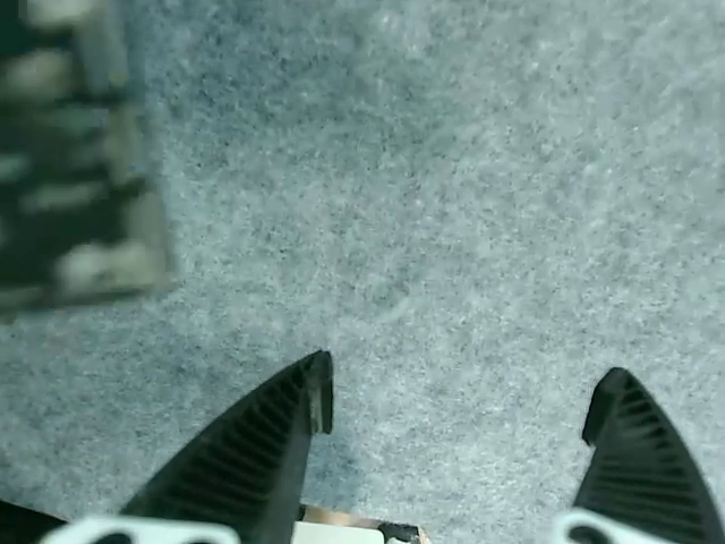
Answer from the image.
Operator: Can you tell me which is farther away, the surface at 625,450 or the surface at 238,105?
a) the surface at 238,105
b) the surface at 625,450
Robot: a
